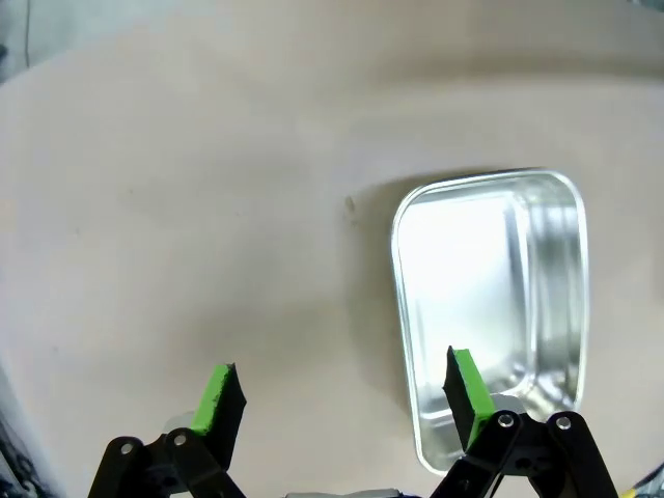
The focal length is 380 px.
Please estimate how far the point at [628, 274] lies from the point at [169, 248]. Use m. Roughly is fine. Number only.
0.38

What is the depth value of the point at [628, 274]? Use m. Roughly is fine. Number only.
0.27

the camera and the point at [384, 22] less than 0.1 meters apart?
No.

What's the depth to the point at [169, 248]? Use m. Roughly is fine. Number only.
0.23

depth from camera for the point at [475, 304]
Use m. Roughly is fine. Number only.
0.25

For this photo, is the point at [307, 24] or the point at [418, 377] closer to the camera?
point at [307, 24]

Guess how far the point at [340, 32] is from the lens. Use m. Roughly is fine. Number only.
0.22

